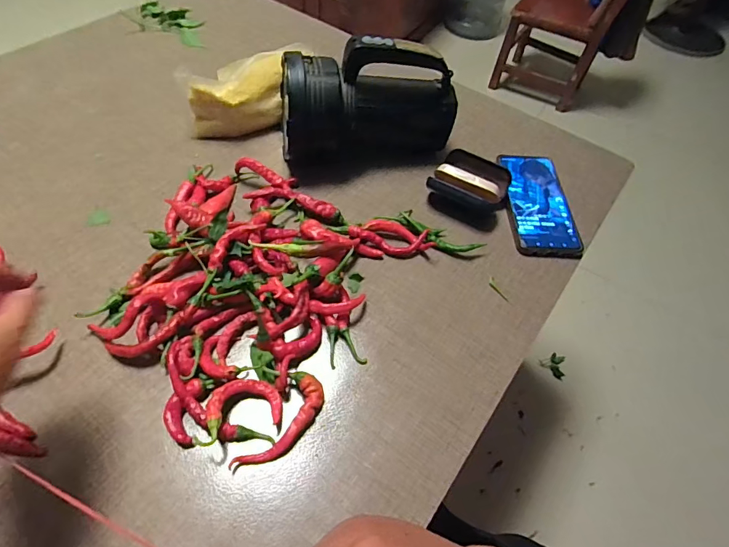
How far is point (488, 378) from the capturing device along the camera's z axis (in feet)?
1.374

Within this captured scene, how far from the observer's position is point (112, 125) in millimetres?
597

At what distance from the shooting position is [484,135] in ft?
2.170

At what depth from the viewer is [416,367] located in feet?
1.381

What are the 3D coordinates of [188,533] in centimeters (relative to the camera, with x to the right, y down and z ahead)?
(-13.2, 19.4, 33.0)

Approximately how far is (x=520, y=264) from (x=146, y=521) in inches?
17.10

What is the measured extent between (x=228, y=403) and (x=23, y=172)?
419 millimetres

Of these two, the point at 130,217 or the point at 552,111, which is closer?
the point at 130,217

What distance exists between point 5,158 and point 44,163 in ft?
0.177

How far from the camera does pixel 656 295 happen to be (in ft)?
3.356

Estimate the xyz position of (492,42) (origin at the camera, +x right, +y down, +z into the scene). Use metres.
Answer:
(0.526, -0.945, 1.802)

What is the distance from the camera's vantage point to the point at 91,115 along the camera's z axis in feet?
1.987

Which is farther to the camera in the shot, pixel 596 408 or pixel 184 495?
pixel 596 408

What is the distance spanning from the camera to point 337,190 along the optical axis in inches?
22.00

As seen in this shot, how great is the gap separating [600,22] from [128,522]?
188.8 centimetres

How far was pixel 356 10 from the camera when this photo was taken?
5.871 feet

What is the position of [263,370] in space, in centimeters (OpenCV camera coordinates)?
(-9.2, 8.8, 40.1)

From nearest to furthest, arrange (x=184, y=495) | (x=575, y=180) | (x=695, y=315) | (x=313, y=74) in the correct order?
1. (x=184, y=495)
2. (x=313, y=74)
3. (x=575, y=180)
4. (x=695, y=315)

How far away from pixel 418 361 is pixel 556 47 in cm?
185.0

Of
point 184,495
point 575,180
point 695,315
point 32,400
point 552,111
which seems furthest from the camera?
point 552,111

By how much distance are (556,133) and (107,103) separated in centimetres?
65.5

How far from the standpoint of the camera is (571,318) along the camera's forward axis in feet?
3.973

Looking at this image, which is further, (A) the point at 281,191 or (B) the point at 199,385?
(A) the point at 281,191
